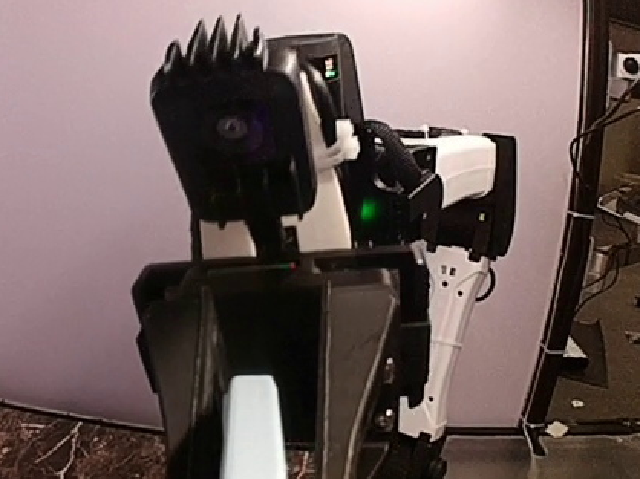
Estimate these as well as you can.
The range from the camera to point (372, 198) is 27.1 cm.
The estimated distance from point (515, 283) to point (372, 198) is 52.7 cm.
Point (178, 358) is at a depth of 13.9 cm.
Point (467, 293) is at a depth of 50.2 cm.
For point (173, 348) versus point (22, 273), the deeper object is point (22, 273).
